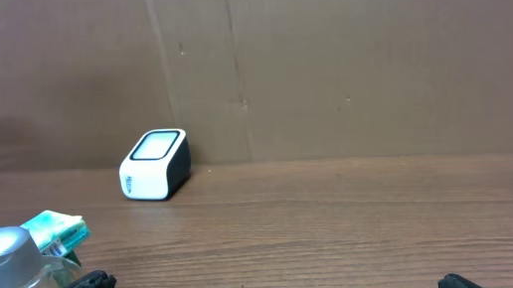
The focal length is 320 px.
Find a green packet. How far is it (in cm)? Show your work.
Pixel: (60, 231)
Endpoints: (23, 224), (82, 241)
Span in pixels = sqrt((82 - 23)^2 + (241 - 224)^2) = 61 px
Real span: about 5.3 cm
Depth = focal length * real span / span in pixels = 320 * 5.3 / 61 = 27.8 cm
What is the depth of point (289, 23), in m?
0.544
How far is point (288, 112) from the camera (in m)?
0.610
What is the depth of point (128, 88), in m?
0.629
